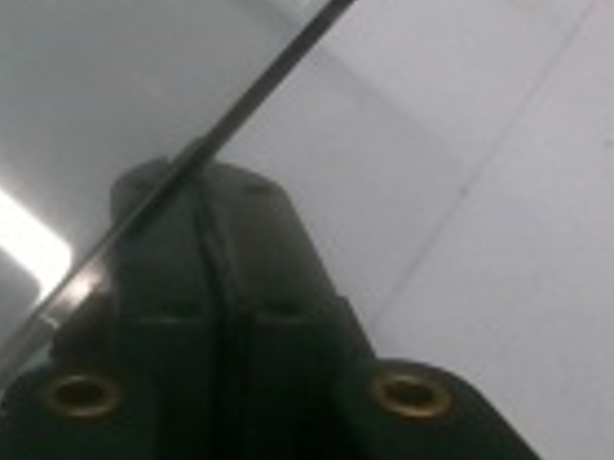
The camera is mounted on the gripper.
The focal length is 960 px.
range to the spot at (24,130) = 119 mm
the spot at (443,90) camera range = 144 mm
the spot at (249,333) or the spot at (426,2) farther away = The spot at (426,2)
the spot at (567,400) depth value = 130 mm
camera-to-spot at (81,139) distance = 121 mm
the spot at (192,422) depth value = 81 mm
Distance (the spot at (24,130), the spot at (81,139)) = 7 mm
